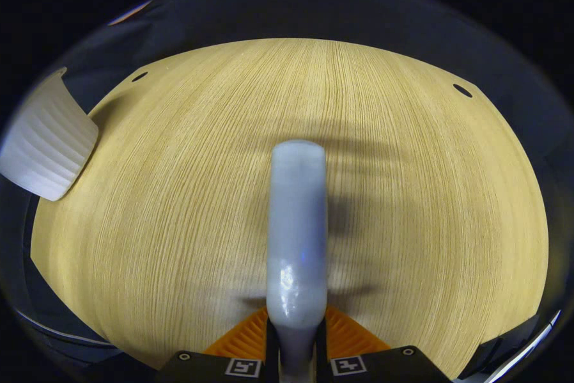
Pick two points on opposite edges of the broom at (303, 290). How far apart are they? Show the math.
Actual size ≈ 3.4 cm
Edges: (266, 289), (327, 291)
Size in pixels = √((327 - 266)² + (291 - 289)²) = 61 px
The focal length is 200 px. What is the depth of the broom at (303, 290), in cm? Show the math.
Depth = focal length · actual size / size in pixels = 200 · 3.4 / 61 = 11.1 cm
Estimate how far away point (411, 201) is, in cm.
16.3
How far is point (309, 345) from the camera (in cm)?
10.3
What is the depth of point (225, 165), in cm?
17.7
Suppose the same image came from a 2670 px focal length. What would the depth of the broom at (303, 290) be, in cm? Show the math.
Depth = focal length · actual size / size in pixels = 2670 · 3.4 / 61 = 148.8 cm
